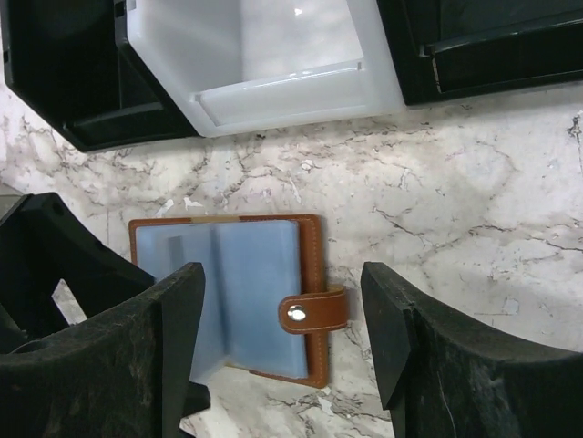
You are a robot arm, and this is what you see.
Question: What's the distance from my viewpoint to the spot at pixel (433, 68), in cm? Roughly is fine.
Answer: The spot at pixel (433, 68) sits about 15 cm away.

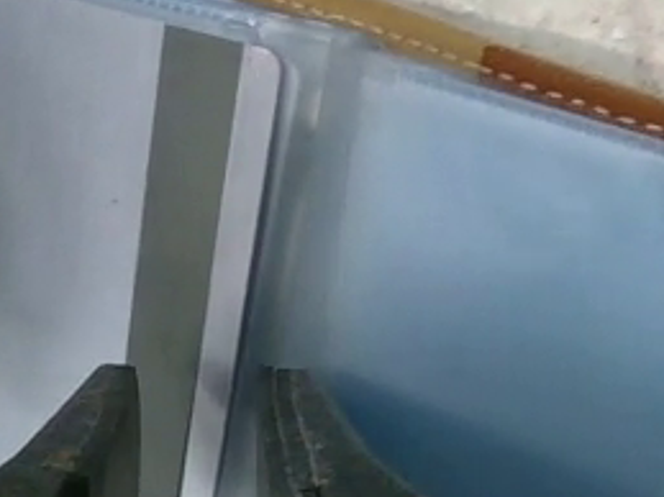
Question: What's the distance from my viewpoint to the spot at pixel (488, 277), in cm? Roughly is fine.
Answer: The spot at pixel (488, 277) sits about 13 cm away.

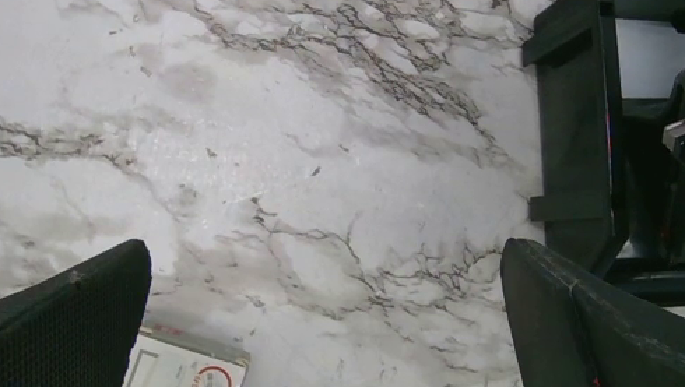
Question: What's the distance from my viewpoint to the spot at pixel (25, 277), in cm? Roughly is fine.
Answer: The spot at pixel (25, 277) sits about 30 cm away.

